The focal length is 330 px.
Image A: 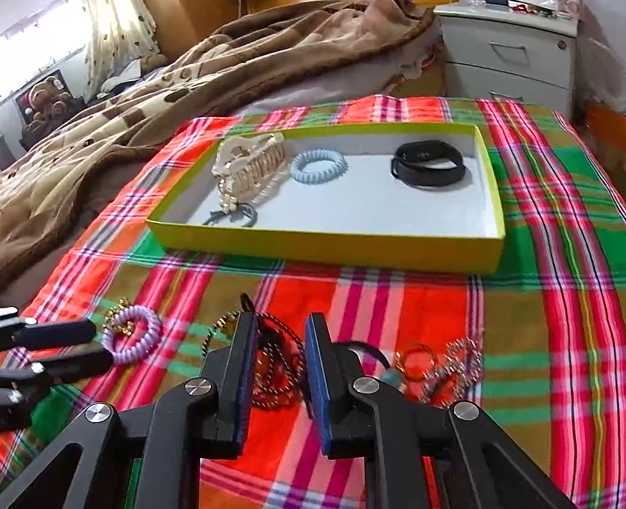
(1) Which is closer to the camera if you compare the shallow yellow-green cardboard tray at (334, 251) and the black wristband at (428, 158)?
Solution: the shallow yellow-green cardboard tray
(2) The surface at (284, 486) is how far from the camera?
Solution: 5.2 in
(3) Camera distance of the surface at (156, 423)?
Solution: 2.4 in
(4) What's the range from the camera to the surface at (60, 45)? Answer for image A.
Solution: 61.4 in
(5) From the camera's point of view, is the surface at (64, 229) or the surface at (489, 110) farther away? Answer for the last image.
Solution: the surface at (64, 229)
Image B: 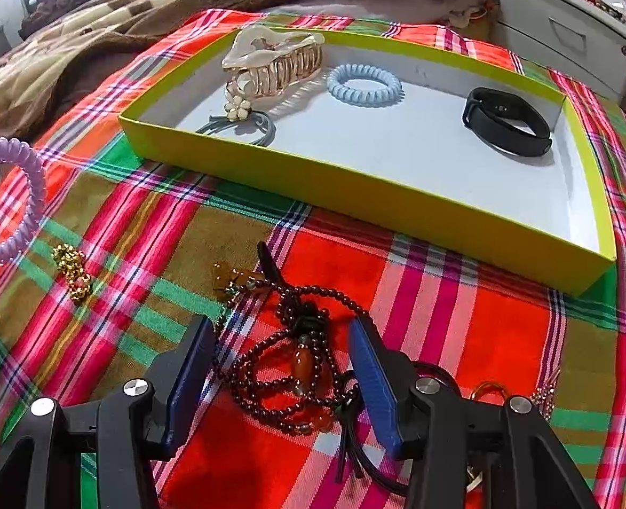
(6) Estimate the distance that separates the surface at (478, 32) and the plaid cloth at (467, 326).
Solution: 34.6 in
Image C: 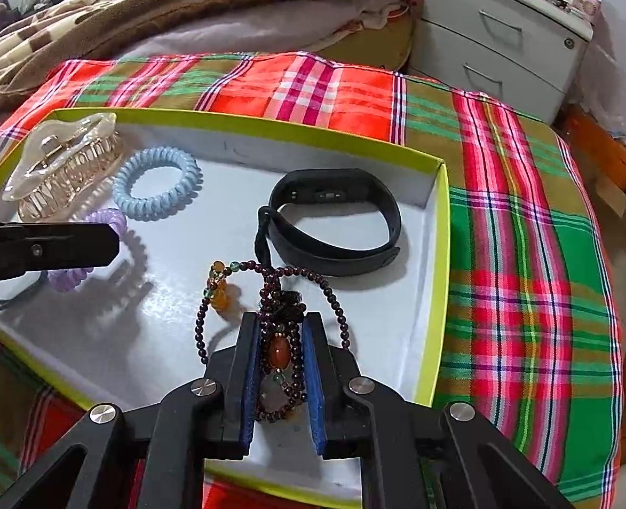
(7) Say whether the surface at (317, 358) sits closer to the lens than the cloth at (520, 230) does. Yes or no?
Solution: yes
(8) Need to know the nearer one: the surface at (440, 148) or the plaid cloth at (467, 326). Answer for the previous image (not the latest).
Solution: the plaid cloth at (467, 326)
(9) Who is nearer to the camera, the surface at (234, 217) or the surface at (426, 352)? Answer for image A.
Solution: the surface at (426, 352)
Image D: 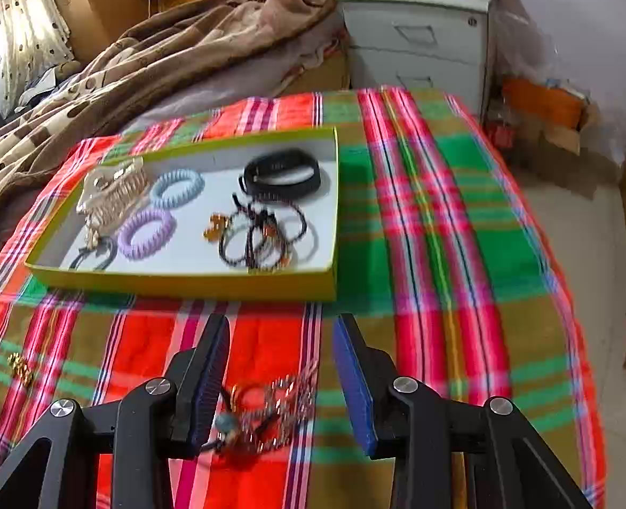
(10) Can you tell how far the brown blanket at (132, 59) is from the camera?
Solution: 33.9 in
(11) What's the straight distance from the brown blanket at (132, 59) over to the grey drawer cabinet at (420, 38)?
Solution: 36.6 in
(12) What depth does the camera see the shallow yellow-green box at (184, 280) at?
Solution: 7.5 in
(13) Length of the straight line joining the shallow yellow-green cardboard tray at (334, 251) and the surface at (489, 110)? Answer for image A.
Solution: 11.8 in
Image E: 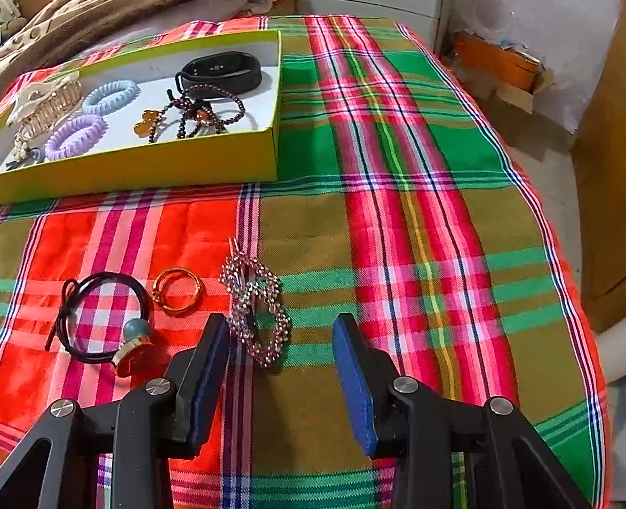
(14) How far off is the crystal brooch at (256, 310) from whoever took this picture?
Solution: 5.3 in
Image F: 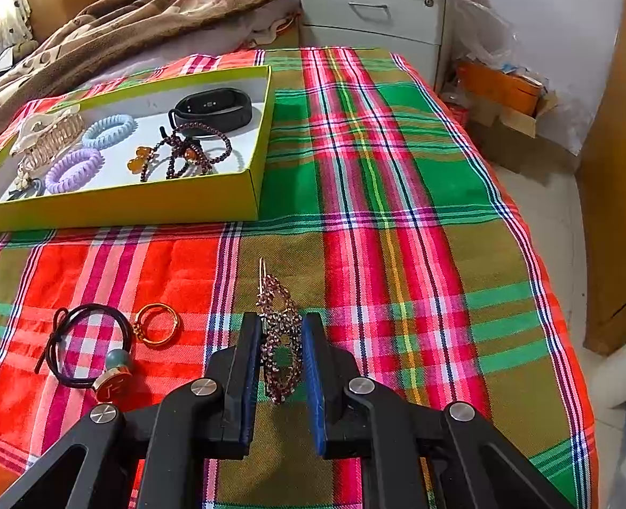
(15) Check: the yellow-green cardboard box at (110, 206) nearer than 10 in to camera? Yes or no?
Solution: yes
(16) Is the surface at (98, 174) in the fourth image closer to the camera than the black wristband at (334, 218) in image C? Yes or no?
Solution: no
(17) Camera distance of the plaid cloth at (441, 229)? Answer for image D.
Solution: 8.7 in
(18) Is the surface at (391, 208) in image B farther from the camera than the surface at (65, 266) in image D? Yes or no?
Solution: no
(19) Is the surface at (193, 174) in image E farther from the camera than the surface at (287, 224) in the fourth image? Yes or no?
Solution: no
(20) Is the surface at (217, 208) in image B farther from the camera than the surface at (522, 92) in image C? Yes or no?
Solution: no
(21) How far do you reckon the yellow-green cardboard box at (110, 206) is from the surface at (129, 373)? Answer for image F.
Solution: 3.8 in
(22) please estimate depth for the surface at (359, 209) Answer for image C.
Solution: 6.7 in
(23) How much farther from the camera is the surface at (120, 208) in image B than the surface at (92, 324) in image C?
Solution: 1.4 in
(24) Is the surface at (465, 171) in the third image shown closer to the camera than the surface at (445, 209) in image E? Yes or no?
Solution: no
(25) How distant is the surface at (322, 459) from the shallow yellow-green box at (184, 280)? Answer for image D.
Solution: 5.1 in
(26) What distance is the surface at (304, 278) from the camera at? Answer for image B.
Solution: 5.5 in
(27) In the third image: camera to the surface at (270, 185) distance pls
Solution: 6.9 in
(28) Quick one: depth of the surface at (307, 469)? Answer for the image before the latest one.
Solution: 3.9 in
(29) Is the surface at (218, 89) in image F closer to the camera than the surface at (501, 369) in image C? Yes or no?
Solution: no
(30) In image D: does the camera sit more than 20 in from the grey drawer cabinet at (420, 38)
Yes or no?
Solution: yes
